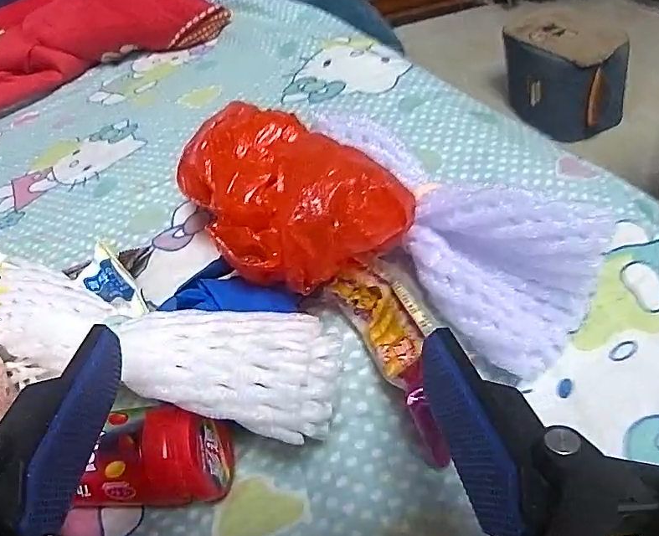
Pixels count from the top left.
Range to point (40, 244)? Measure in meters. Tell me briefly.

Point (40, 244) sits about 0.273 metres away.

Range to point (99, 97)? Measure in meters. Tell me briefly.

Point (99, 97) sits about 0.418 metres away.

Range to point (101, 389)? Measure in meters. Tell me briefly.

Point (101, 389) sits about 0.099 metres away.

Range to point (296, 345)? Measure in meters. Tell me briefly.

Point (296, 345) sits about 0.144 metres away.

